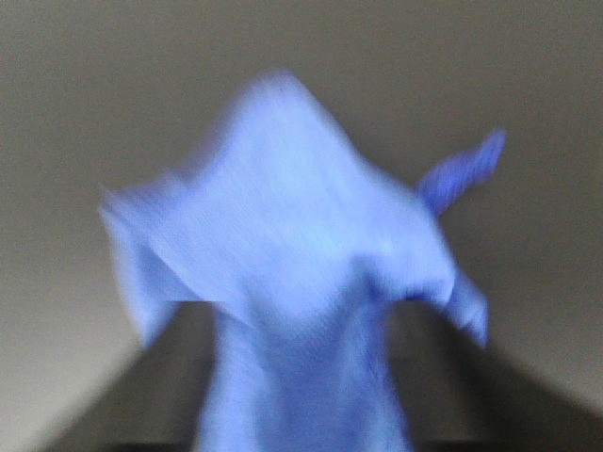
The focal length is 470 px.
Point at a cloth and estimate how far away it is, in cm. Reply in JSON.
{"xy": [301, 283], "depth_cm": 18.8}
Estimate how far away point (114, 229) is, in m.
0.225
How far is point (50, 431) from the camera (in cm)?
20.6
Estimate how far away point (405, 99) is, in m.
0.222
